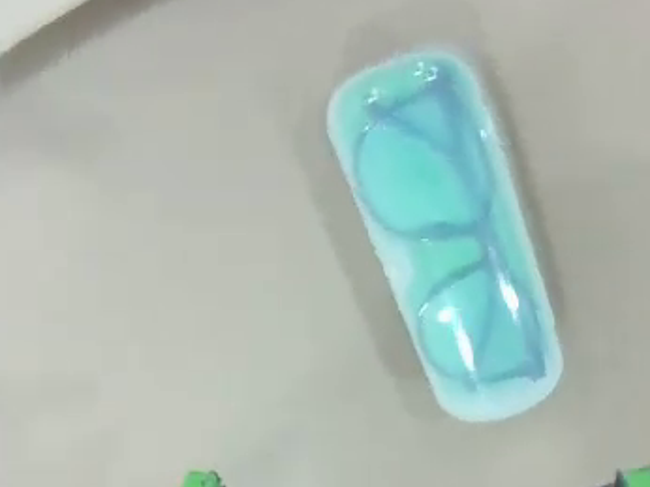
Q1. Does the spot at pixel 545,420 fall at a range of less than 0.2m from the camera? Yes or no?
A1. no

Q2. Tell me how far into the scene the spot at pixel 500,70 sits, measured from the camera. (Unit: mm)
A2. 269mm

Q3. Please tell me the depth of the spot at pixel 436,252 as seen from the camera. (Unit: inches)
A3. 11in

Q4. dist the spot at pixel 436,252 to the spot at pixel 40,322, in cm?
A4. 19cm

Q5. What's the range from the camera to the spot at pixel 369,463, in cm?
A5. 33cm

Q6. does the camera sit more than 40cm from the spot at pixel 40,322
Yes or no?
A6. no

